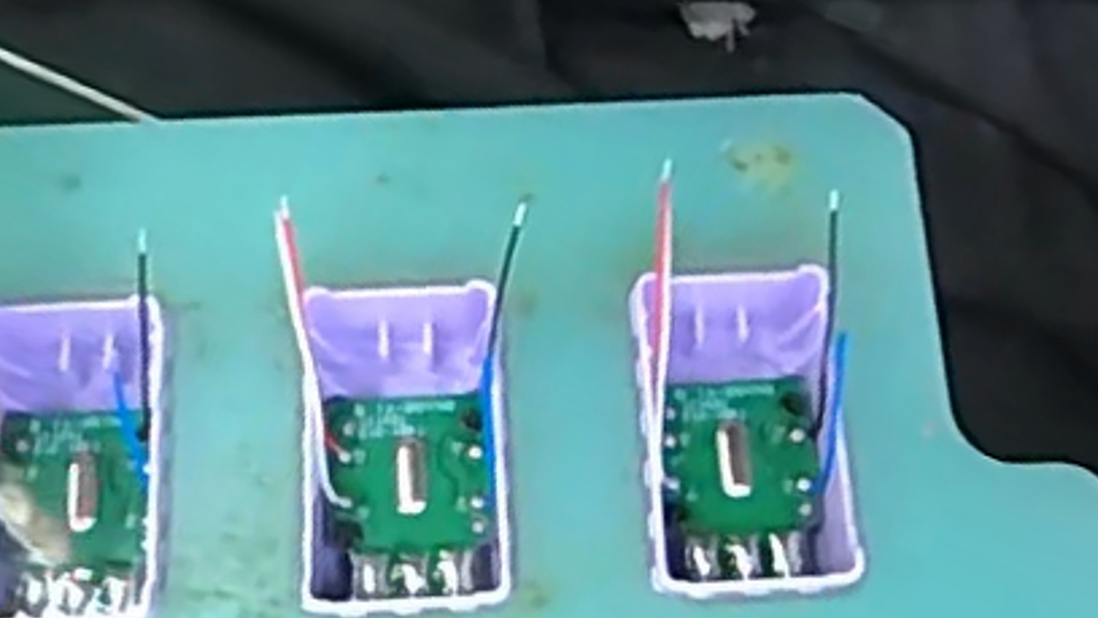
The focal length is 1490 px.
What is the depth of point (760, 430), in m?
0.140
